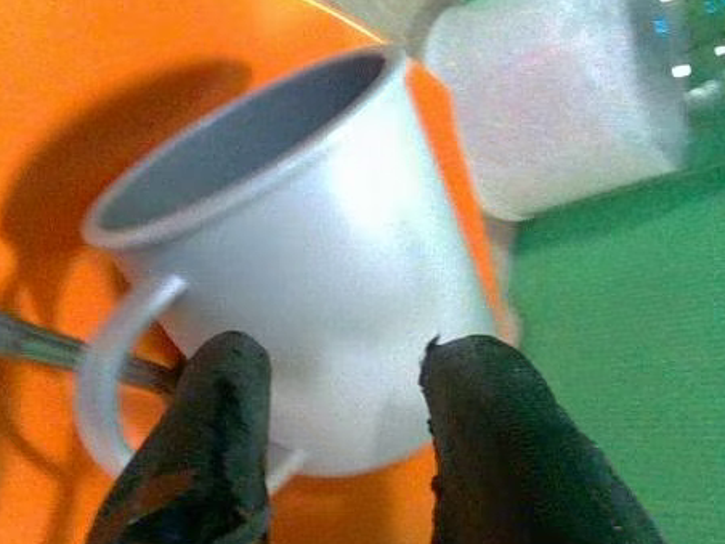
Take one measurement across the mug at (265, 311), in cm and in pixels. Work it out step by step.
Real size ≈ 9.4 cm
Opposite edges: (200, 120), (321, 474)
Apparent size = √((321 - 200)² + (474 - 120)²) = 374 px
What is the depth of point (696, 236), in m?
0.28
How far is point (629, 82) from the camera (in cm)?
24.3
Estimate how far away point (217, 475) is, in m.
0.07
